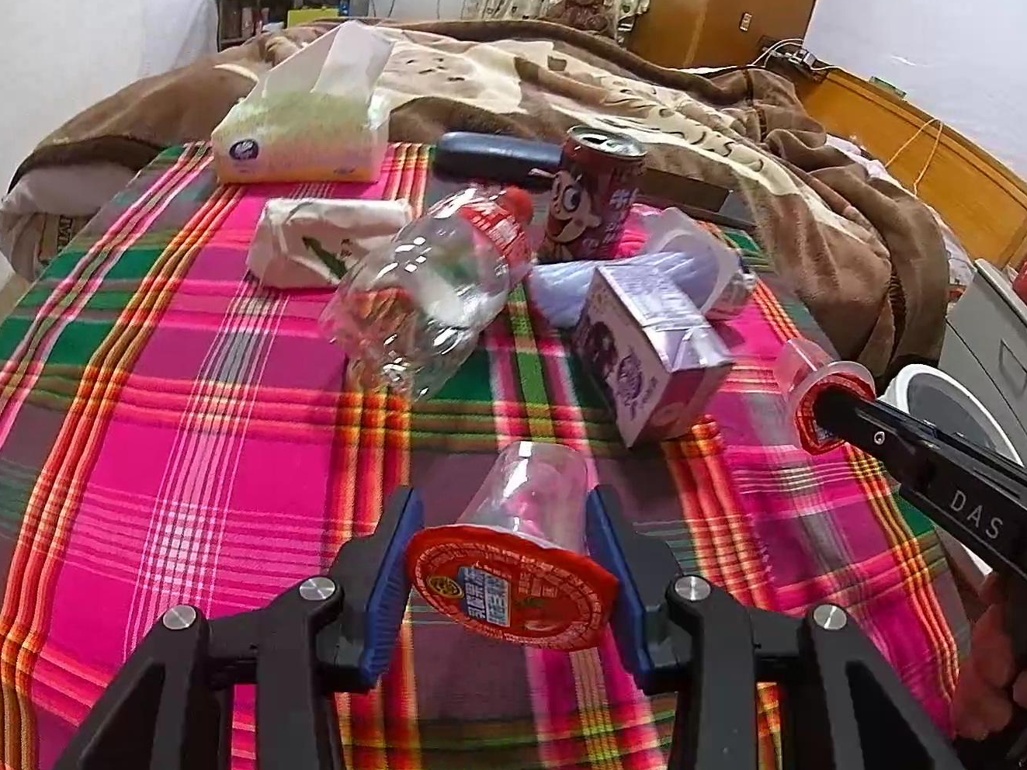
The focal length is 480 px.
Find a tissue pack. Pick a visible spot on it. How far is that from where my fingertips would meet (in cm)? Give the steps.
Where the fingertips would meet: pixel (507, 500), depth ≈ 13.1 cm
Tissue pack: pixel (657, 359), depth ≈ 17.6 cm
Forward = object depth − fingertip depth = 17.6 − 13.1 = 4.5 cm
Right of the fingertips ≈ 5.7 cm
Down from the fingertips ≈ -4.1 cm
Distance = √(forward² + right² + down²) = √(4.5² + 5.7² + (-4.1)²) = 8.3 cm
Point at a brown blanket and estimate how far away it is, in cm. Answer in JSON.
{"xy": [860, 251], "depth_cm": 67.7}
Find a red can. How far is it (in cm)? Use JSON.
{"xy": [601, 164], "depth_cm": 24.2}
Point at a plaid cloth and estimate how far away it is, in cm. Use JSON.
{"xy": [157, 437], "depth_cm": 16.0}
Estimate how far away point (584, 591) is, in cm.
8.5
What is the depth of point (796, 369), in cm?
16.7
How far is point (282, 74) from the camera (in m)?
0.284
